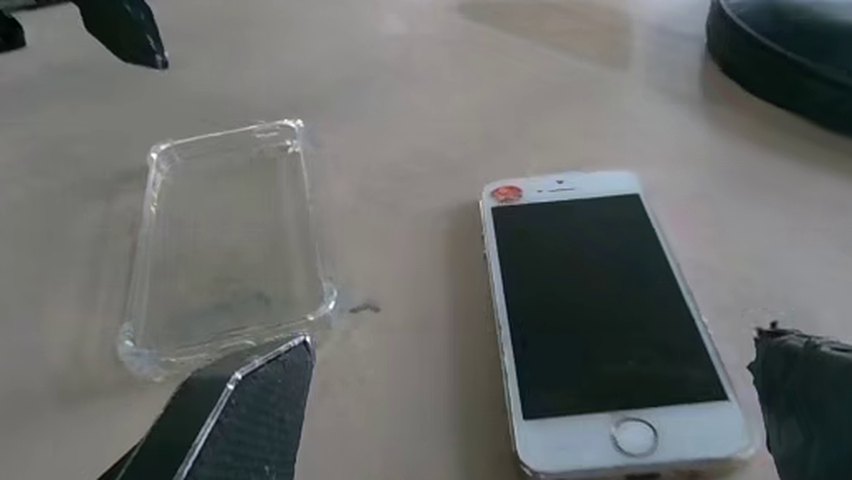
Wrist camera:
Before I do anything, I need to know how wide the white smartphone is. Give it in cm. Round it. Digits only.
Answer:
6
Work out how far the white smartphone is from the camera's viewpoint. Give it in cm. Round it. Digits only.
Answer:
16
